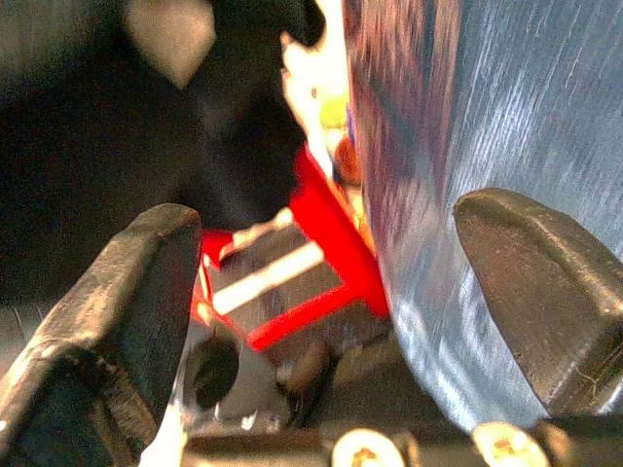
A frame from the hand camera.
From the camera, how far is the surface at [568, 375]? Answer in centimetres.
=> Somewhere near 6.8 cm.
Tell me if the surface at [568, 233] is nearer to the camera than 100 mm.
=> yes
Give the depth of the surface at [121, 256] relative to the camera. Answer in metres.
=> It's about 0.068 m away.
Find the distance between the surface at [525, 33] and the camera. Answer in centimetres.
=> I'd estimate 12.1 cm.
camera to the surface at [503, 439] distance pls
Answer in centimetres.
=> Its depth is about 5.5 cm.
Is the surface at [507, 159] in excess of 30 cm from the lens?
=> no
